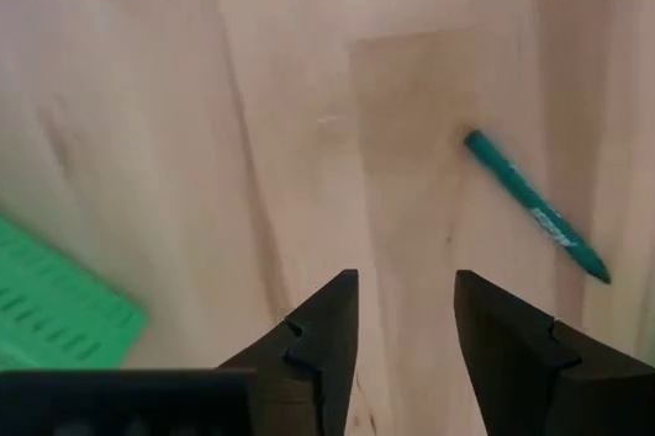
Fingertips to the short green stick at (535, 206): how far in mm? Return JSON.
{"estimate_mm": 79}
